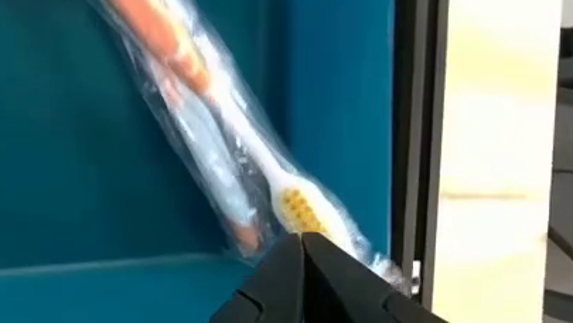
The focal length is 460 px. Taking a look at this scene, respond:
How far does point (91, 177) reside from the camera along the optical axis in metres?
0.15

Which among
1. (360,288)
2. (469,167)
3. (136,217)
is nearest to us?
(360,288)

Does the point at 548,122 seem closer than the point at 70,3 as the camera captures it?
No

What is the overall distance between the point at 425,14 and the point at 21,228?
176 millimetres

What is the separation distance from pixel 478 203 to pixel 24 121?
211 mm

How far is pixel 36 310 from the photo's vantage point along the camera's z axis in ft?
0.43

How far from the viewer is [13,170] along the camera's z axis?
0.14 m

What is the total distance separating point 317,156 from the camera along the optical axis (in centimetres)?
17.0

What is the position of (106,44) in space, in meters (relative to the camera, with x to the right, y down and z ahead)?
(-0.061, -0.039, 0.152)

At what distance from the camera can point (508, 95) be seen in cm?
25.7

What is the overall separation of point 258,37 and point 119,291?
105 millimetres

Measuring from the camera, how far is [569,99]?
132.2 centimetres

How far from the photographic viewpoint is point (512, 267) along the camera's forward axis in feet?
0.82

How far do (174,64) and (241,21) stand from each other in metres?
0.04

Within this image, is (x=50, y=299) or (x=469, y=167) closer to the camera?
(x=50, y=299)

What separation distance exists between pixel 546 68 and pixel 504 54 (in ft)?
0.13

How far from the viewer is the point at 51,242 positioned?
145mm

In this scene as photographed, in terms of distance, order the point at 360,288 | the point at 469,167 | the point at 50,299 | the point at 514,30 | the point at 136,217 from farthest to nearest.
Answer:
the point at 514,30 > the point at 469,167 > the point at 136,217 > the point at 50,299 > the point at 360,288

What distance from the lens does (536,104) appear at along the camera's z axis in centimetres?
27.0

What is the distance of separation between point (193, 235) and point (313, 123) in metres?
0.06

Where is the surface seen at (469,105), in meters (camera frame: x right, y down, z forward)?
(0.093, -0.029, 0.240)

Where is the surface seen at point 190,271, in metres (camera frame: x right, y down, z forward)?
(-0.035, 0.039, 0.162)
